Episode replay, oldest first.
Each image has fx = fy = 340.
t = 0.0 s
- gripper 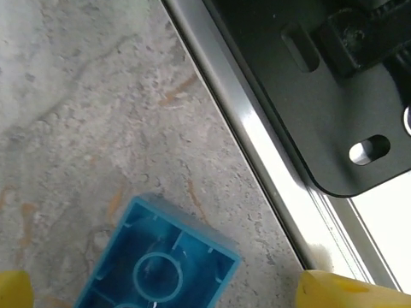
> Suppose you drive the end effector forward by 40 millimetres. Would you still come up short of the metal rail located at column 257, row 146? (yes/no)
No
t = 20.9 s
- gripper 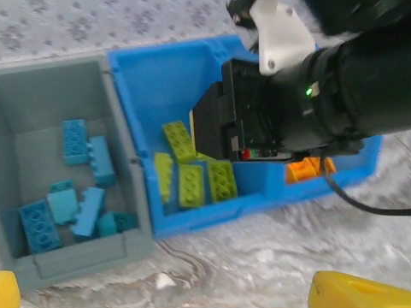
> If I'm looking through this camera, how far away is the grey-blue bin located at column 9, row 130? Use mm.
456 millimetres or so.
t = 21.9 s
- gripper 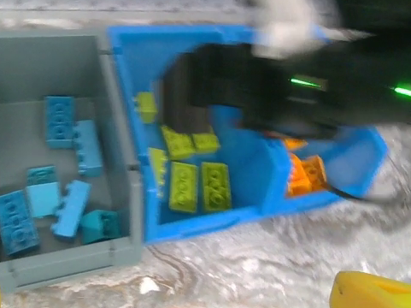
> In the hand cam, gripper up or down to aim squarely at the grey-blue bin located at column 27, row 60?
Up in the wrist-cam view.
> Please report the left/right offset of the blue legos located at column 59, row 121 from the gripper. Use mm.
Should be 129 millimetres left.
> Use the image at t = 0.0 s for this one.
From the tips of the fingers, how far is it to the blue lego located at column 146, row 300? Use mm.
Around 5 millimetres to the blue lego located at column 146, row 300.
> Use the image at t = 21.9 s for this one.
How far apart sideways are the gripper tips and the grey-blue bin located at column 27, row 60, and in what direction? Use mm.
Roughly 153 millimetres left for the grey-blue bin located at column 27, row 60.
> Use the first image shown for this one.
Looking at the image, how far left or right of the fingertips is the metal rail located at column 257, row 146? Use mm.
Something like 30 millimetres right.
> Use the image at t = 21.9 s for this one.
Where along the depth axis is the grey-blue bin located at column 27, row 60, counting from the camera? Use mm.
It's about 374 millimetres away.
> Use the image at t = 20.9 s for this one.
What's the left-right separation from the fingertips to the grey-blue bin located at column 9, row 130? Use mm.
It comes to 209 millimetres left.
